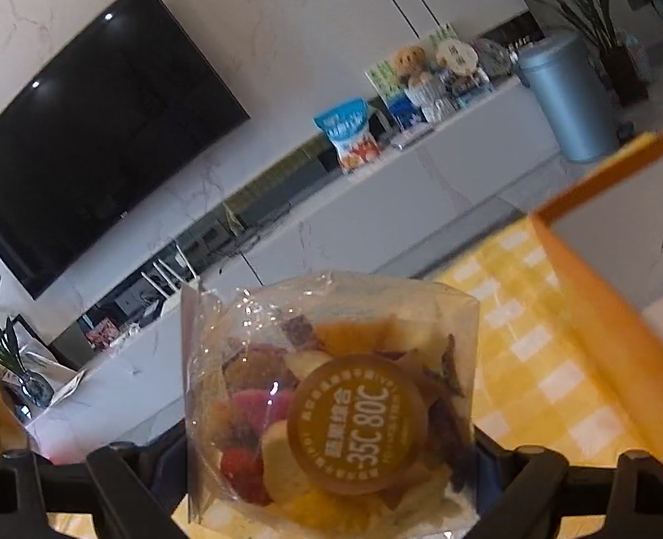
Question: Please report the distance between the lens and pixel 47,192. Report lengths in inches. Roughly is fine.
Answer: 65 inches

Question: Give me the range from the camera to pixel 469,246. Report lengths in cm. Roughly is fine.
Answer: 142 centimeters

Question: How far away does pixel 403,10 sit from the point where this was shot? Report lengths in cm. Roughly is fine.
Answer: 161 centimeters

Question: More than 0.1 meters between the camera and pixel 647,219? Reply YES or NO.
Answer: YES

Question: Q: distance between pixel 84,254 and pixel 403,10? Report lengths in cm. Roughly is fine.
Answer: 157 centimeters

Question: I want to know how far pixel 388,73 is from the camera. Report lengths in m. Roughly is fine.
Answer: 1.66 meters

